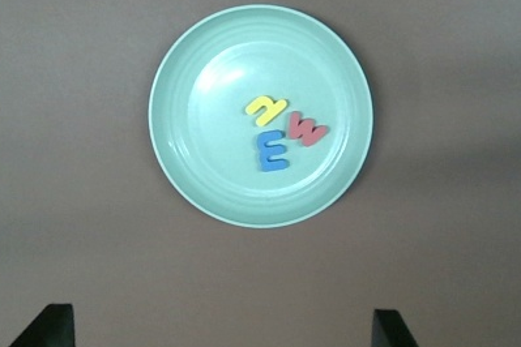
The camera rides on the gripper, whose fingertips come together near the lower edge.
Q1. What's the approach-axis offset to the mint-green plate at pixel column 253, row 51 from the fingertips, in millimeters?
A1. I'd say 310mm.

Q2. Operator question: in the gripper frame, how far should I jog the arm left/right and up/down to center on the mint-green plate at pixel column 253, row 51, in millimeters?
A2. It's 8mm right and 119mm up in the gripper's frame.

